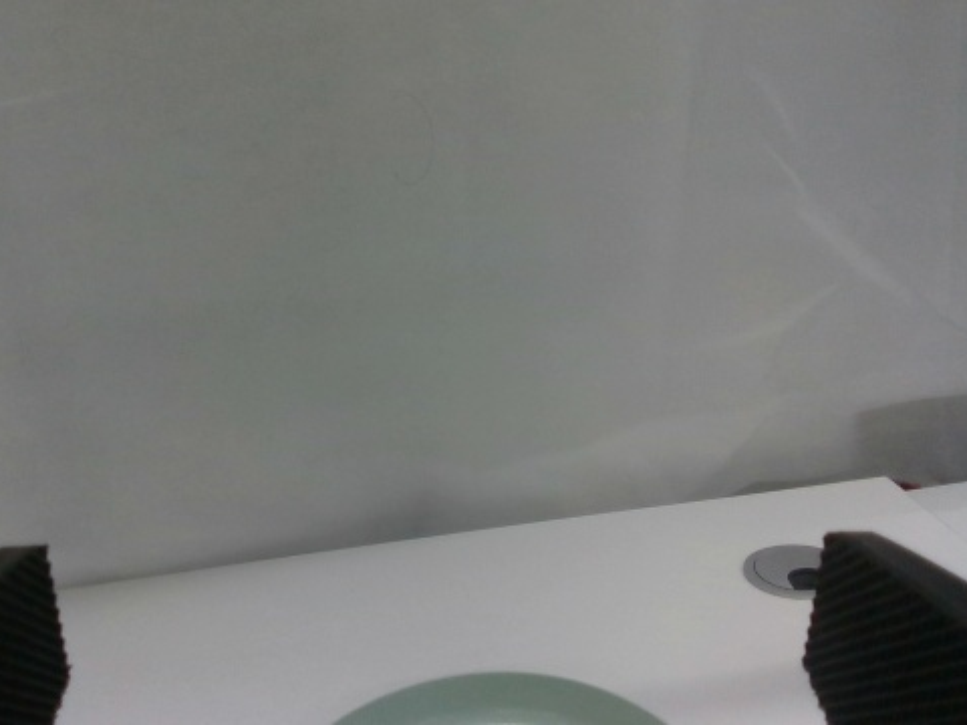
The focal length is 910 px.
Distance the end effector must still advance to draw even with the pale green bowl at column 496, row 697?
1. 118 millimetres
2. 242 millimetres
2
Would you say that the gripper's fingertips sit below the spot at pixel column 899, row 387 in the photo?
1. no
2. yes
2
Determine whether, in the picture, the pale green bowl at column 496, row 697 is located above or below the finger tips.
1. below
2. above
1
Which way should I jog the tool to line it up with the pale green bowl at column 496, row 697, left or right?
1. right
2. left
1
